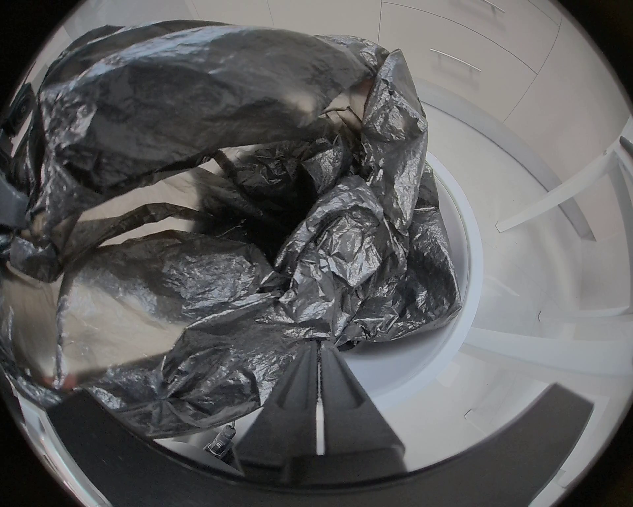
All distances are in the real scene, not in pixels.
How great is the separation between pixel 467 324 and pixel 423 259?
0.055 metres

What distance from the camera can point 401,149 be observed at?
92 mm

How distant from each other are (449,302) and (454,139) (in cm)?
60.5

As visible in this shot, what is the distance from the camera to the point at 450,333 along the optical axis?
0.286 ft

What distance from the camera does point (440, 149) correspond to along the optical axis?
380 millimetres

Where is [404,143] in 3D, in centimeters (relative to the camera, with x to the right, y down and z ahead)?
(5.6, -6.9, 9.0)

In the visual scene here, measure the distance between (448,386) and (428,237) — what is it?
40.3 centimetres

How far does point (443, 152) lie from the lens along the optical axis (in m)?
0.378

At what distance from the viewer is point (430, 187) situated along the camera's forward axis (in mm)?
111

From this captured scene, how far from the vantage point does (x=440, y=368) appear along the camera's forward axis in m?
0.082

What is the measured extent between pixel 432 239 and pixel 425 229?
0.011 m

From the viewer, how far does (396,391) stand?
0.083 meters

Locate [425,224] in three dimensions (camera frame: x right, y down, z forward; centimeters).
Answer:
(8.3, -2.2, 11.6)

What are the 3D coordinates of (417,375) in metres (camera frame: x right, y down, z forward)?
(0.064, 0.077, 0.083)

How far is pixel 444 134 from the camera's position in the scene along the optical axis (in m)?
0.391

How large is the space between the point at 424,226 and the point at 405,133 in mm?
67

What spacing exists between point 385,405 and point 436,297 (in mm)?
77

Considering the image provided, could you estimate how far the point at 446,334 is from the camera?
0.089 m
